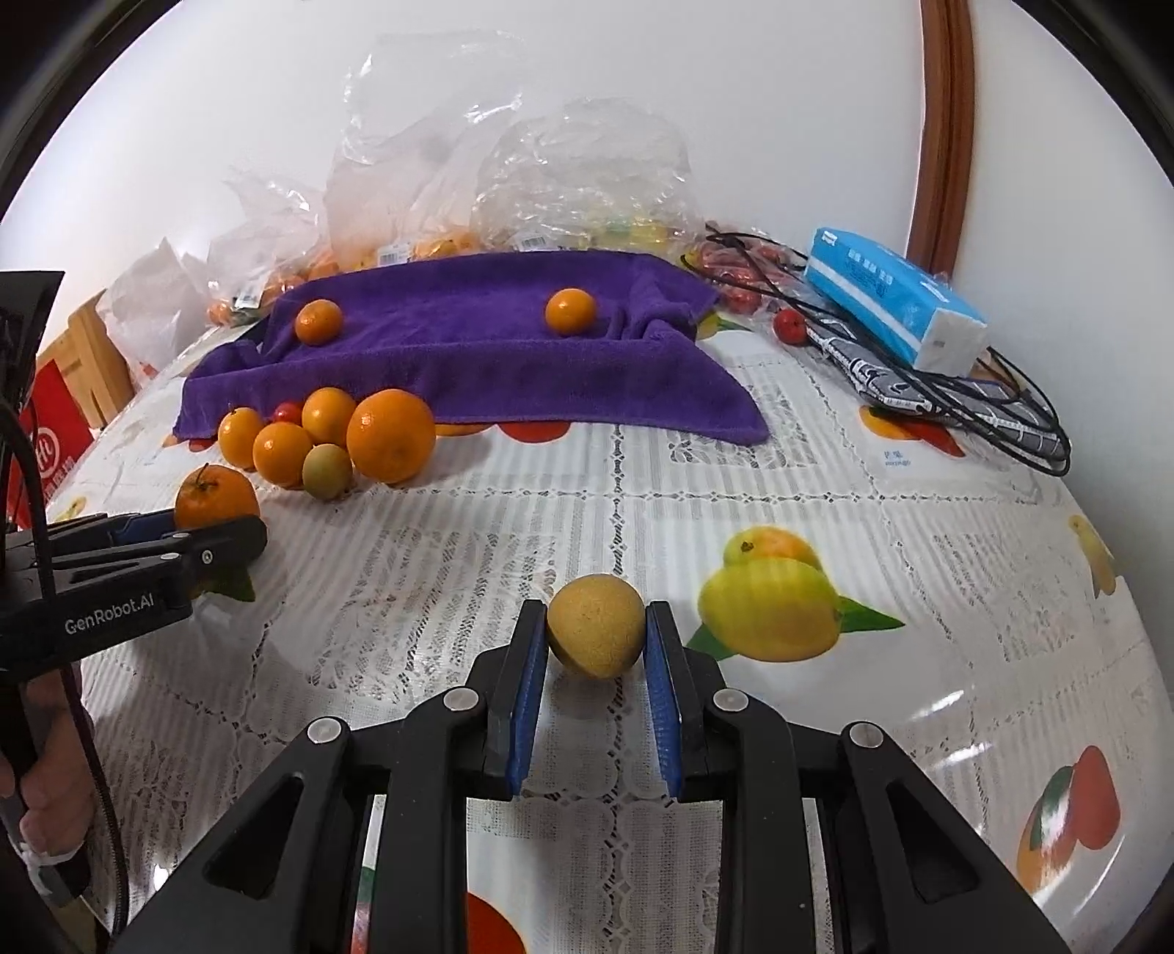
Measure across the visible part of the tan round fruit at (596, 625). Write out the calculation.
Physical span ≈ 2.6 cm
Opposite edges: (596, 574), (596, 677)
Apparent span = 677 − 574 = 103 px
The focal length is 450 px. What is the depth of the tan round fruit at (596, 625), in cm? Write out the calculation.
Depth = focal length × physical span / apparent span = 450 × 2.6 / 103 = 11.4 cm
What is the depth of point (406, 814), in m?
0.047
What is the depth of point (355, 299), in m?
0.357
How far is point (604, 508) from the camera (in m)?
0.182
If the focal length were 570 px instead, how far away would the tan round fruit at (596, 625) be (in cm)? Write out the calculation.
Depth = focal length × physical span / apparent span = 570 × 2.6 / 103 = 14.4 cm
